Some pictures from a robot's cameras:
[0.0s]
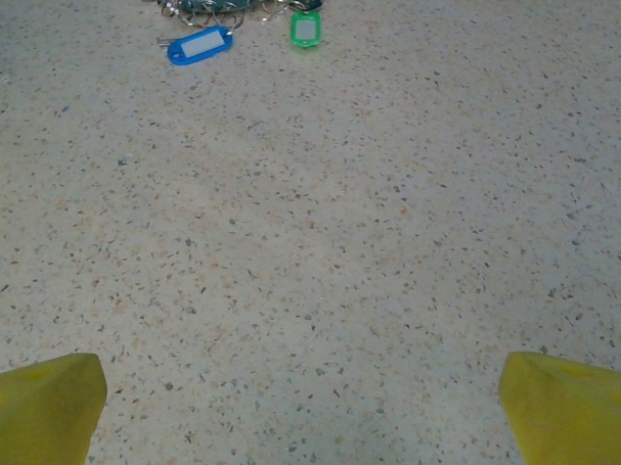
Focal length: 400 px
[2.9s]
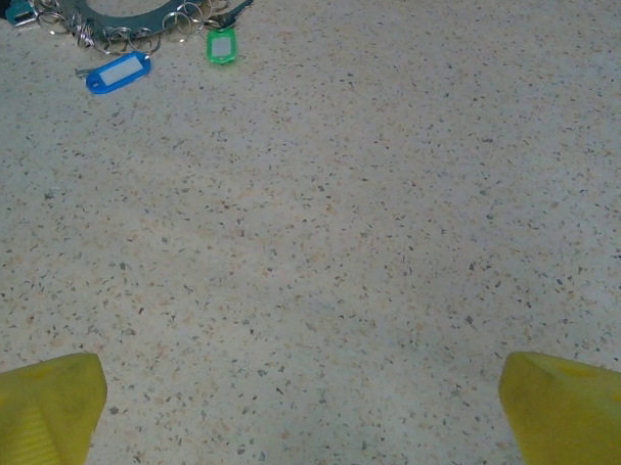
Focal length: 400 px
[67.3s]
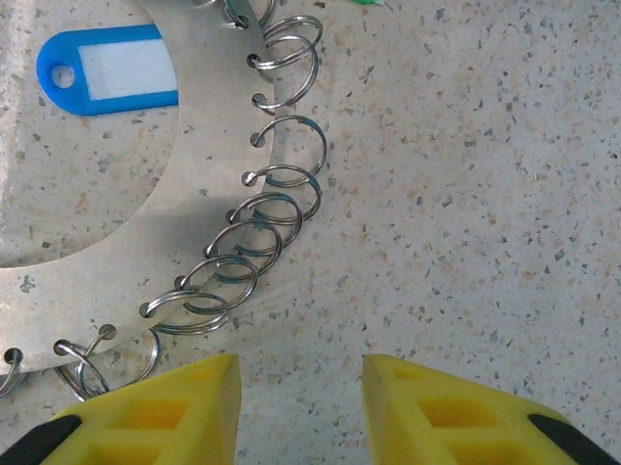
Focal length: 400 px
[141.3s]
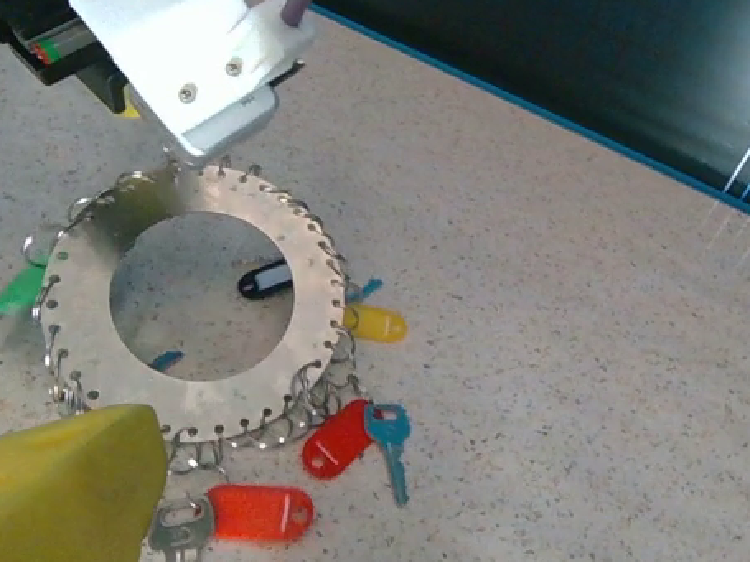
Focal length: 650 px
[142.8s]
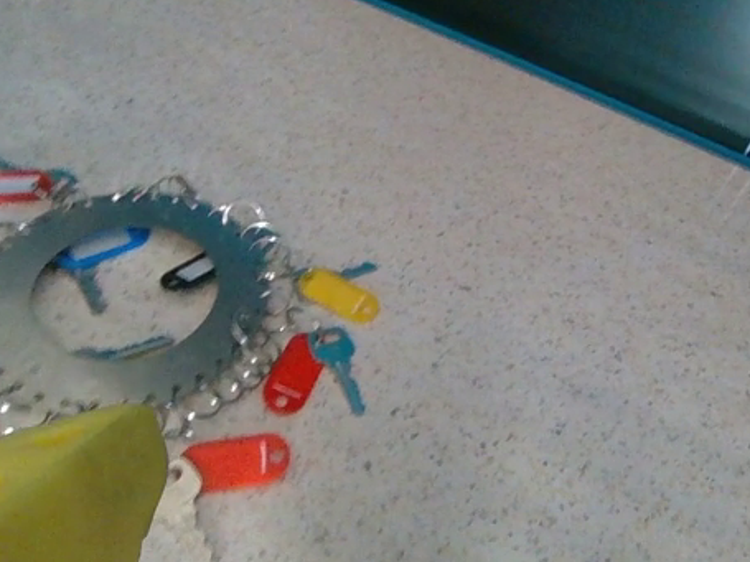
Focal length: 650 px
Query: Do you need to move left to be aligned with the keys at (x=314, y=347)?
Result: Yes.
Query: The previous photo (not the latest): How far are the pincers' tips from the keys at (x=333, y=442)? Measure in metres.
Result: It's 0.241 m.
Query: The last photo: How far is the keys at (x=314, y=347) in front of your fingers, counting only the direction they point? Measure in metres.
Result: 0.203 m ahead.
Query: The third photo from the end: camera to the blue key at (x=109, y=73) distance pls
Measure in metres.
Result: 0.111 m.
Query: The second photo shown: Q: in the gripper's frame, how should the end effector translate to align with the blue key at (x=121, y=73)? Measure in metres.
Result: About 0.131 m to the left and 0.043 m up.
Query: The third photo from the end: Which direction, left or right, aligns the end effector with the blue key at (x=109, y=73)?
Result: I'd say left.
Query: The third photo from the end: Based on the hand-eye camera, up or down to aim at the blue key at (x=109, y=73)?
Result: Shift up, then it points at the blue key at (x=109, y=73).
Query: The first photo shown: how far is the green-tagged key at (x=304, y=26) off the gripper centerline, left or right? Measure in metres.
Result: 0.004 m to the right.
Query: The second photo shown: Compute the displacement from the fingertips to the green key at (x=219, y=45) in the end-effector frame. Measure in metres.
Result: Shift 0.061 m to the left, 0.060 m up and 0.270 m forward.
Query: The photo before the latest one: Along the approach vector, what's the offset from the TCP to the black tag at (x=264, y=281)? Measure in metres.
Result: 0.238 m ahead.
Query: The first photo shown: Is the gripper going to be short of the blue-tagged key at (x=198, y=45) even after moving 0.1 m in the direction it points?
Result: Yes.
